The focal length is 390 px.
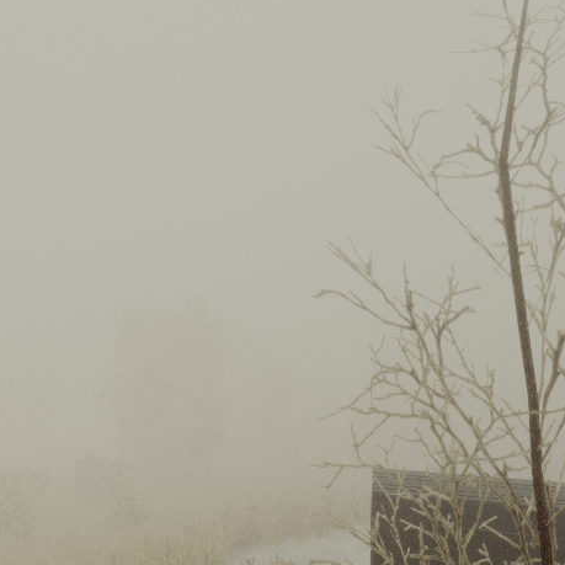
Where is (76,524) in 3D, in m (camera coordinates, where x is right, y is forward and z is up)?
(-11.76, 20.84, -14.01)

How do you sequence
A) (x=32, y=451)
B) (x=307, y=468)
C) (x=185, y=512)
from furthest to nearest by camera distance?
(x=32, y=451) > (x=307, y=468) > (x=185, y=512)

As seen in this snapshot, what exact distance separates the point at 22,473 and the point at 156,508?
9696 mm

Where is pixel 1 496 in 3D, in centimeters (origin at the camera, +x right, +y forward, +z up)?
(-1444, 1878, -1115)

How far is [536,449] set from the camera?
344 centimetres

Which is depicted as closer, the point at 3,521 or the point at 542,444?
the point at 542,444

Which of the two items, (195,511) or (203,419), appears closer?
(195,511)

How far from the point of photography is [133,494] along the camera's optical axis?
22.2m

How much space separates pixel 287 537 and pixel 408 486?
16.8 meters

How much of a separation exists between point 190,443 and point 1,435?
30.5 meters

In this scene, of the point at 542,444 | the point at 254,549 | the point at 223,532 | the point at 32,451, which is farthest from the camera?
the point at 32,451

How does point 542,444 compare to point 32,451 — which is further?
point 32,451

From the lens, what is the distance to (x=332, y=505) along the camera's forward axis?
25.1 metres

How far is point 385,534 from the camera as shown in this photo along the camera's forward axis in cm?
833

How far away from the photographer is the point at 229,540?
18155mm

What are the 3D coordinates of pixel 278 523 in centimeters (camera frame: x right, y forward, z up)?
(-23, 2040, -1344)
